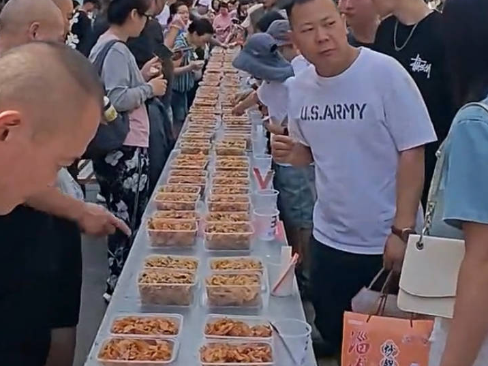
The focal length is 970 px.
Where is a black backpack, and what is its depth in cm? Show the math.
Location: (108, 127)
Opposite edges: (106, 155), (108, 41)
Apparent size = √((108 - 106)² + (155 - 41)²) = 114 px
Real size ≈ 39.8 cm
Depth = focal length · real size / apparent size = 970 · 39.8 / 114 = 338.6 cm
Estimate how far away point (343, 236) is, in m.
2.451
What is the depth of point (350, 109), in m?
2.376
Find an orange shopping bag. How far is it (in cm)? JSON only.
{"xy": [383, 364], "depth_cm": 189.5}
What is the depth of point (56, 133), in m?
1.386
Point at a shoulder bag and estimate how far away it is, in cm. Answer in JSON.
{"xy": [448, 252], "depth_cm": 164.2}
